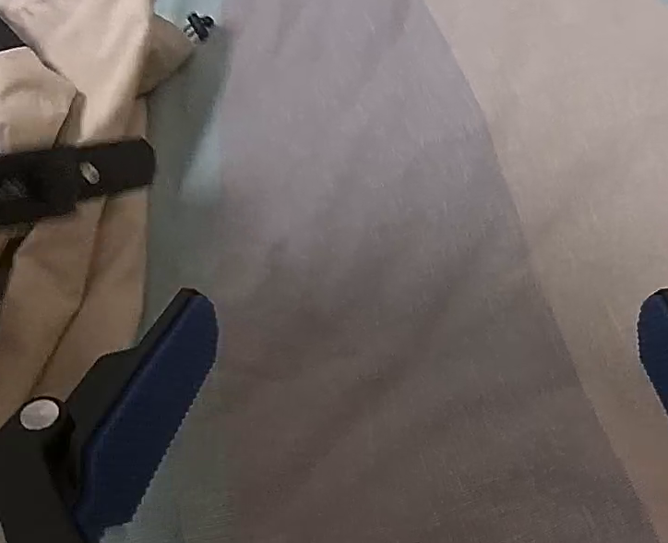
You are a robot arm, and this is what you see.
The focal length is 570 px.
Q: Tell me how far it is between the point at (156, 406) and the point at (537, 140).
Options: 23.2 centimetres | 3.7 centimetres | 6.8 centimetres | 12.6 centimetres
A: 23.2 centimetres
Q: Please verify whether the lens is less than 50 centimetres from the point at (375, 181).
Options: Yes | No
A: Yes
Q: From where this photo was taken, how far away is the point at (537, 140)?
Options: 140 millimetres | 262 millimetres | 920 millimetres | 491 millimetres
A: 262 millimetres
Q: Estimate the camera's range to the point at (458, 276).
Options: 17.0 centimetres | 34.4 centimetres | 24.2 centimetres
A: 24.2 centimetres
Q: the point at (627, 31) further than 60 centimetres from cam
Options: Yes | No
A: No
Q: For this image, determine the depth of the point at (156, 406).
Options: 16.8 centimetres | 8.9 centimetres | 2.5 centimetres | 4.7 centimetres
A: 8.9 centimetres
